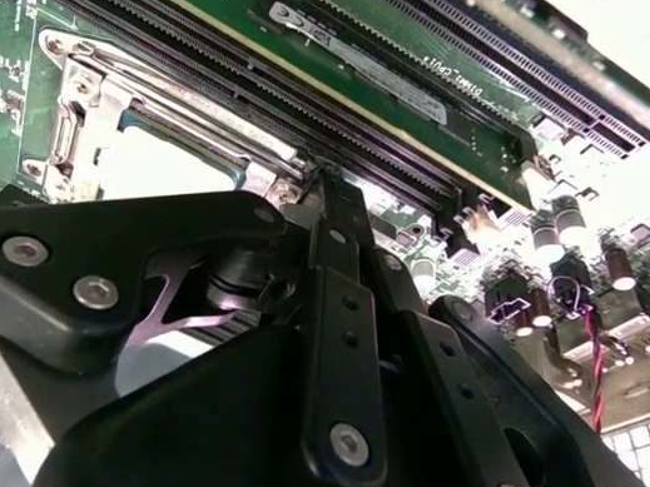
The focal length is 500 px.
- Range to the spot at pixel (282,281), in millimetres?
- 110 millimetres.
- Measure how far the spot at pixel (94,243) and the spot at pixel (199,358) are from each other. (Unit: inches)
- 1 inch.
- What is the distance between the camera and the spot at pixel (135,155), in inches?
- 6 inches.
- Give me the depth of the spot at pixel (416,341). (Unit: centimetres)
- 10 centimetres.
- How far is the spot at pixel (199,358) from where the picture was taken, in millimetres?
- 77 millimetres.
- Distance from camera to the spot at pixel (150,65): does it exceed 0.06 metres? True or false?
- True.
